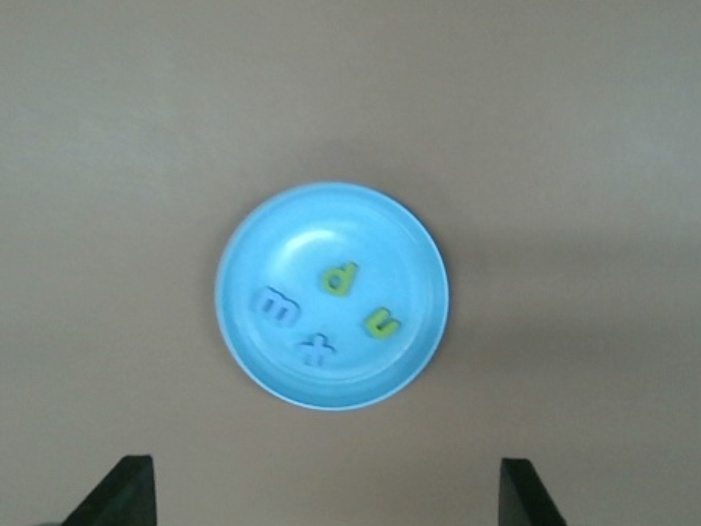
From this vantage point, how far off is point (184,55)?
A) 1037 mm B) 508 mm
B) 508 mm
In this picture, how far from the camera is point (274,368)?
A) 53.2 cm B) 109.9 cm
A) 53.2 cm
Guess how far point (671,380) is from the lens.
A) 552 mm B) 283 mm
A) 552 mm
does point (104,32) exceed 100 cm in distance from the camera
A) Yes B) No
B) No
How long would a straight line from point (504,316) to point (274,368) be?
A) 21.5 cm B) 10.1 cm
A) 21.5 cm
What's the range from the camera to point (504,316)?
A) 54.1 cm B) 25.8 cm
A) 54.1 cm
